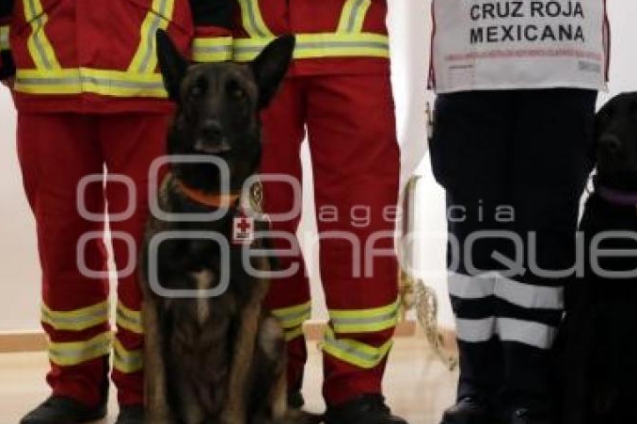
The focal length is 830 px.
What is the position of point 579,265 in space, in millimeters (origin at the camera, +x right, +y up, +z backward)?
(662, -136, -2085)

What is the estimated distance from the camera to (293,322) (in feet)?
7.83

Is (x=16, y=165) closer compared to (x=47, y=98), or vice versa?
(x=47, y=98)

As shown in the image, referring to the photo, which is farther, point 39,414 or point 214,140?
point 39,414

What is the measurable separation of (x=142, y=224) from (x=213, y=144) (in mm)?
388

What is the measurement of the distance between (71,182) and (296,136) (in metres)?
0.60

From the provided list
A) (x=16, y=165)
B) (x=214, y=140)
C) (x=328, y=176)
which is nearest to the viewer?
(x=214, y=140)

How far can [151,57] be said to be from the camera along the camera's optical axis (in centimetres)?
205

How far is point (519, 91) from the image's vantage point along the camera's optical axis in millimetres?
2176

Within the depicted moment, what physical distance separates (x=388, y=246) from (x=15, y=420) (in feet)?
3.88

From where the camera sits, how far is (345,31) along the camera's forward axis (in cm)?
213

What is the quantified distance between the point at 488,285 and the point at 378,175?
461 mm

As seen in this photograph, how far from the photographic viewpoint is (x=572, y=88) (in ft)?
6.88

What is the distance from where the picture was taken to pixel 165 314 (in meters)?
1.96

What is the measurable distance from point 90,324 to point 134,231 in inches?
12.9

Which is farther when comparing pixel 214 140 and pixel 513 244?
pixel 513 244

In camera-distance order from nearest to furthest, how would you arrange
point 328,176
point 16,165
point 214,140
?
point 214,140
point 328,176
point 16,165

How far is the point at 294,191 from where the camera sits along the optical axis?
2301mm

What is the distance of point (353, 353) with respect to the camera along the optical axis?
2198 millimetres

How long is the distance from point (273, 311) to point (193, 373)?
0.39 metres

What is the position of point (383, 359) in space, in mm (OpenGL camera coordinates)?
(174, -397, -2217)

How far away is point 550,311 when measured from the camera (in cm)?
220

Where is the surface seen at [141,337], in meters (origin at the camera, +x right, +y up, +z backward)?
(-0.45, -0.32, -2.13)
